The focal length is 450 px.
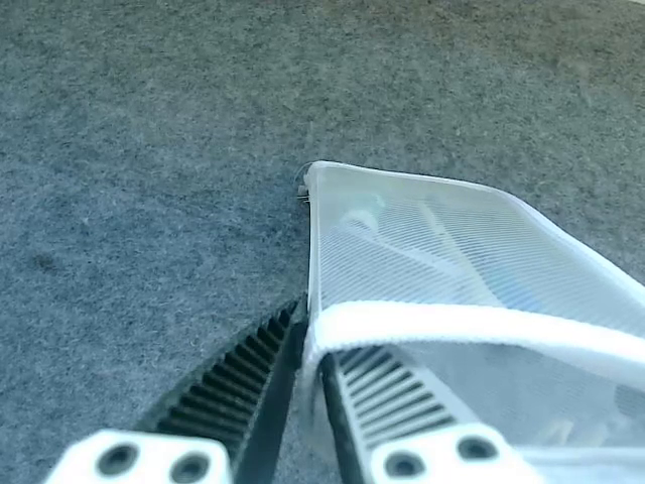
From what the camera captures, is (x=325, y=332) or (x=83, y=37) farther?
(x=83, y=37)

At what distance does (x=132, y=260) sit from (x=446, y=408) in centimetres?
22.8

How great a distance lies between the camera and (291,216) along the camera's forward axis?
0.28 metres

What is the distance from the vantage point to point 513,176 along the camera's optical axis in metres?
0.31

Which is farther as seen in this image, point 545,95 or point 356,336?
point 545,95

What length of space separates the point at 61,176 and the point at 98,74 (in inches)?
3.31

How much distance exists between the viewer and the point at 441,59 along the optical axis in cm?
34.5

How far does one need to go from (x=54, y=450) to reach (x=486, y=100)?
34.3 centimetres

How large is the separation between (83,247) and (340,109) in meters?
0.19

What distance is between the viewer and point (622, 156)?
1.050 feet

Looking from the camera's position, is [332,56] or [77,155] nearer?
[77,155]

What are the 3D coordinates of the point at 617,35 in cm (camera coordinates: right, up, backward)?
(23.9, 16.7, -36.7)

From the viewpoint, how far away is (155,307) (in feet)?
0.84

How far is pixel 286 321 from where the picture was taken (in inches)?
4.80

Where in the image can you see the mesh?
(455, 252)

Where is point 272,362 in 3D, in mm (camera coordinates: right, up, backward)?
(-12, -28, -106)

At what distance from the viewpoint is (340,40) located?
1.135ft

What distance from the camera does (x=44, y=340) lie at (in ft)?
0.81
